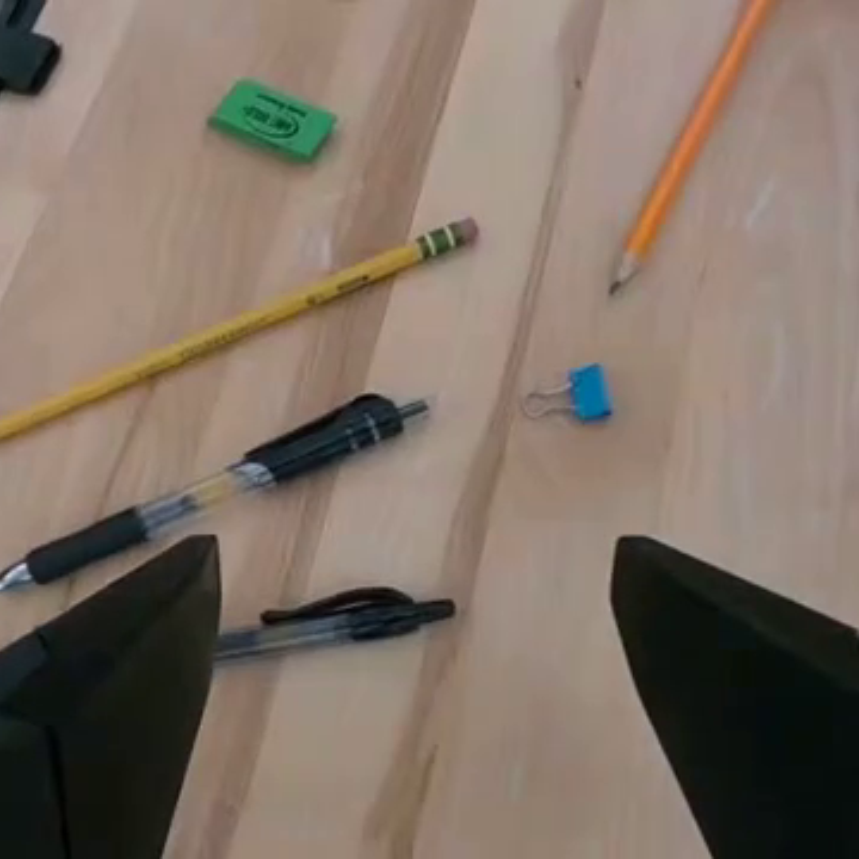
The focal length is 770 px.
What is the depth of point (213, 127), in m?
0.291
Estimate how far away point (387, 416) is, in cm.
23.3
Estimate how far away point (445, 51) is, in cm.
28.5
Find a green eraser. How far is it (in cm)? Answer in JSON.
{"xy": [277, 118], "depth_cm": 28.0}
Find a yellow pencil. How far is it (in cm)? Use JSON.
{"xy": [218, 335], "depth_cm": 25.5}
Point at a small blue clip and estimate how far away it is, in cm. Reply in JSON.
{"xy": [583, 392], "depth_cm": 23.0}
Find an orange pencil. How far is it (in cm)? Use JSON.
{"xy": [690, 144], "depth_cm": 25.1}
